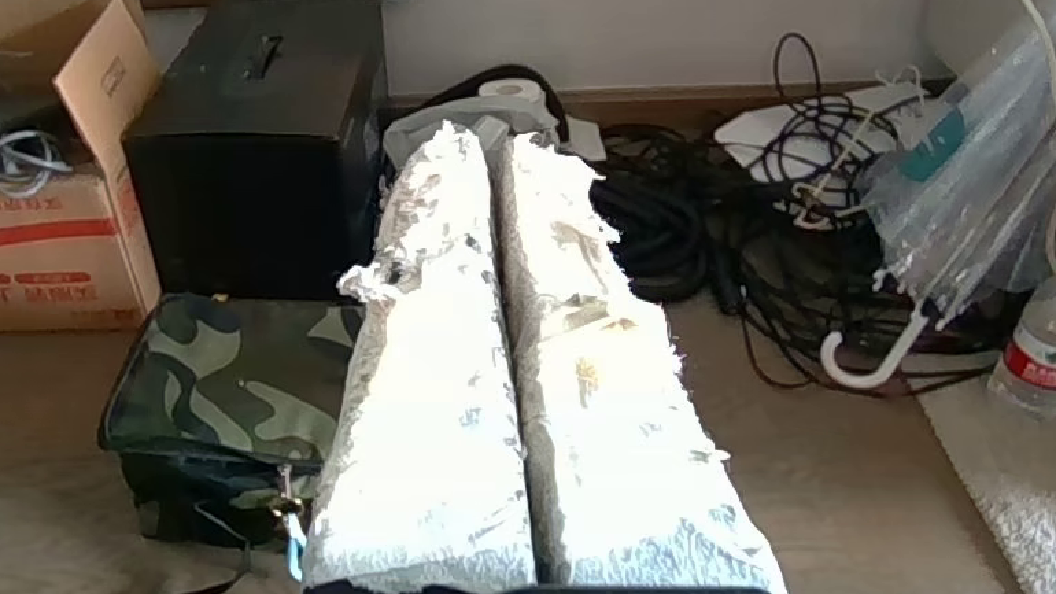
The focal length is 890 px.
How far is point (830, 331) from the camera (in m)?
1.044
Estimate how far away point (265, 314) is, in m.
0.889
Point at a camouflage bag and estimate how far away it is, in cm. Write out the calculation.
Pixel: (222, 409)
Endpoints: (192, 539), (248, 300)
Apparent size = √((248 − 192)² + (539 − 300)²) = 245 px
Actual size ≈ 23.4 cm
Distance = focal length × actual size / apparent size = 890 × 23.4 / 245 = 85.0 cm
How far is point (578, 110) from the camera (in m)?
1.429
